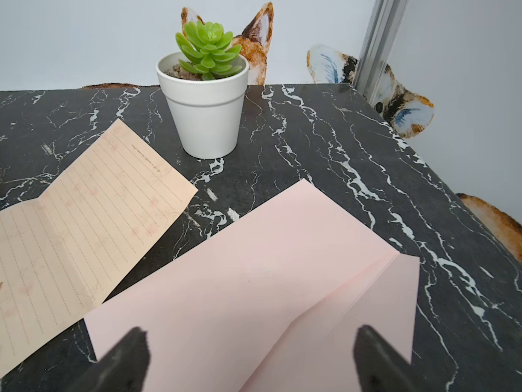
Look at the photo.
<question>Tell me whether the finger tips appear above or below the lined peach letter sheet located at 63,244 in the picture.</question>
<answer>below</answer>
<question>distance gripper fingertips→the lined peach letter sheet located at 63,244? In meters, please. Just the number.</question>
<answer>0.192</answer>
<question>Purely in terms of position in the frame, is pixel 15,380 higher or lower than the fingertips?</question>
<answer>lower</answer>
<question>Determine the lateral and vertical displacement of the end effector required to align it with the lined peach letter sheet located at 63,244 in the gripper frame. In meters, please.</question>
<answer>left 0.156 / down 0.038</answer>
